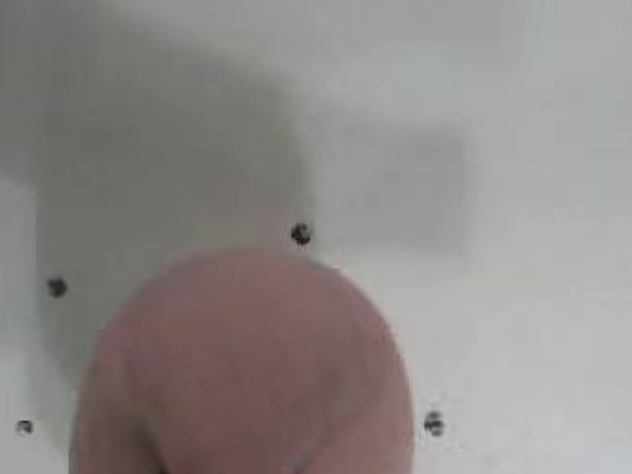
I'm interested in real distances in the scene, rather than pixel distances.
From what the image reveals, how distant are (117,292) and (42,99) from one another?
38mm

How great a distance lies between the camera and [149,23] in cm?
17.7

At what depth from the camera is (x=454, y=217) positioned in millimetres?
185

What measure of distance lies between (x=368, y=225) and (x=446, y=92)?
0.028 metres

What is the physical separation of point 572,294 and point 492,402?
25mm

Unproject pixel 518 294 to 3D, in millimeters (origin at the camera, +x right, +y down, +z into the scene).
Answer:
(38, 11, 188)

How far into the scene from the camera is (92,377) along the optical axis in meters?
0.184

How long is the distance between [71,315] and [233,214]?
3.7 cm

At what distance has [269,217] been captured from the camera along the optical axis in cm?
18.3

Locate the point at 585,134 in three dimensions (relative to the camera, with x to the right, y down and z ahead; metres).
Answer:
(0.048, -0.018, 0.184)

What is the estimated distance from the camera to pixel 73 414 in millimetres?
186

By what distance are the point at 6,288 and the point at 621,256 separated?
11.6 centimetres

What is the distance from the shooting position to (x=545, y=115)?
0.183 meters

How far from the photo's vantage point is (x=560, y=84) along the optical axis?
7.19 inches

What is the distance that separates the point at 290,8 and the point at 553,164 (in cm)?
5.6

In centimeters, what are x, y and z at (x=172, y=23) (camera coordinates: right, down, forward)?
(-2.6, -3.9, 17.7)

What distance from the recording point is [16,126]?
0.586ft

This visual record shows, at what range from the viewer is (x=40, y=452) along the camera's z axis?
0.187m
